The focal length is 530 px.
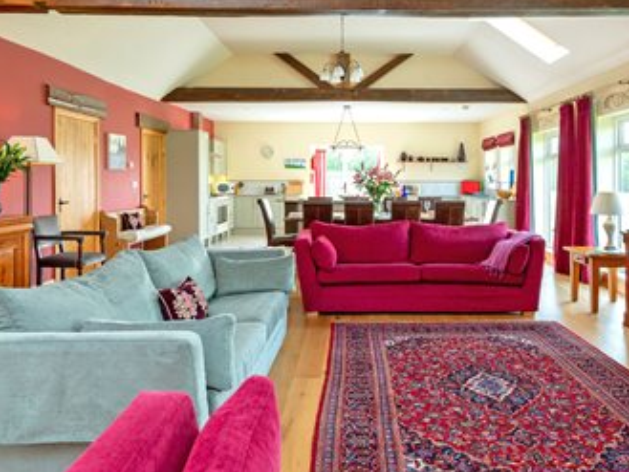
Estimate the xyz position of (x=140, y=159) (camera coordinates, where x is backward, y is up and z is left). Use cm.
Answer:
(-833, 120, 264)

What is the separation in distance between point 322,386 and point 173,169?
22.5 feet

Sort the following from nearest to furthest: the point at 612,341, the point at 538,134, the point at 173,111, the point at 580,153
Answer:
the point at 612,341, the point at 580,153, the point at 538,134, the point at 173,111

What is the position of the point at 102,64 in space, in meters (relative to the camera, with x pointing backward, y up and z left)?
(-6.55, 2.12, 2.57)

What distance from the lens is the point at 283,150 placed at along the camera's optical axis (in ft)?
38.8

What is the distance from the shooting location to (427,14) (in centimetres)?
377

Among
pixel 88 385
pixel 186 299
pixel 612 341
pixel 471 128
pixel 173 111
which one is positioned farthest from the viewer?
pixel 471 128

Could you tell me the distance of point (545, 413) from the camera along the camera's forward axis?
9.31 ft

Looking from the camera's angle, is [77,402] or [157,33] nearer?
[77,402]

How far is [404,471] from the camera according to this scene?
2.36 meters

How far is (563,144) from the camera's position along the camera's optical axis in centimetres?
659

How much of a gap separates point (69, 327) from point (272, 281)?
74.8 inches

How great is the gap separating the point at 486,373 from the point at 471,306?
4.86 feet

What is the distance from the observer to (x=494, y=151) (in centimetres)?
1027

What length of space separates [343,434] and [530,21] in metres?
5.59

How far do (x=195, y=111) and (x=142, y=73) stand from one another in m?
2.73

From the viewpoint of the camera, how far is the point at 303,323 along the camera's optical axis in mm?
4728

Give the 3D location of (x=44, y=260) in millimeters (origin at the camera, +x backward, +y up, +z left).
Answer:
(-5140, -202, 2445)

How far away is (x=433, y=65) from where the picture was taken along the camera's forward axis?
887 centimetres

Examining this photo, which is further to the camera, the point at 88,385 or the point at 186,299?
the point at 186,299

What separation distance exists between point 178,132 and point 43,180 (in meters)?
3.83

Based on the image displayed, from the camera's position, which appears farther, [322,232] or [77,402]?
[322,232]

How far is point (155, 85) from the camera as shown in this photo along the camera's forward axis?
817 centimetres
